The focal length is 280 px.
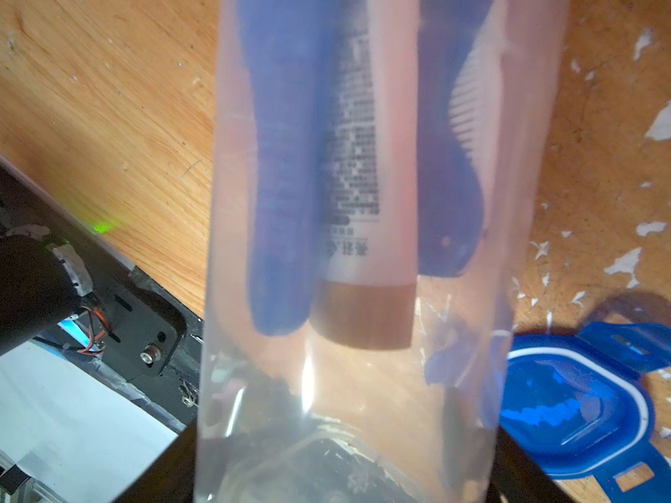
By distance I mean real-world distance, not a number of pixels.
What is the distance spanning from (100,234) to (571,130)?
26.7cm

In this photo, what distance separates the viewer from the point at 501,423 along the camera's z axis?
0.160 metres

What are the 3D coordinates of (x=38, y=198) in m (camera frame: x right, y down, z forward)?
(-0.206, -0.034, 0.200)

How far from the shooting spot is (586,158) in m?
0.103

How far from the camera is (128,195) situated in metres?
0.176

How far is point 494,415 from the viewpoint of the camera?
0.154 metres

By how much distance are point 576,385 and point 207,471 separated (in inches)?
6.51

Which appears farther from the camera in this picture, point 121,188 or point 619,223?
point 121,188

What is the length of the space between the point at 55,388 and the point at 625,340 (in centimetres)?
47.0

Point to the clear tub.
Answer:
(228, 283)

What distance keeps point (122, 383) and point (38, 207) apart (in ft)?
0.501

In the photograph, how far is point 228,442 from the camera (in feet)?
0.295

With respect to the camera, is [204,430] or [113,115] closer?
[204,430]

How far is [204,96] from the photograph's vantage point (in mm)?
137

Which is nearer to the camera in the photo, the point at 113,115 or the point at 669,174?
the point at 669,174

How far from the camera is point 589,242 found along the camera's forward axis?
0.114 metres

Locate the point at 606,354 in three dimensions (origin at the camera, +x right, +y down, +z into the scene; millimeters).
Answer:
(123, 43, 125)

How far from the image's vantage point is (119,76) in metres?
0.146
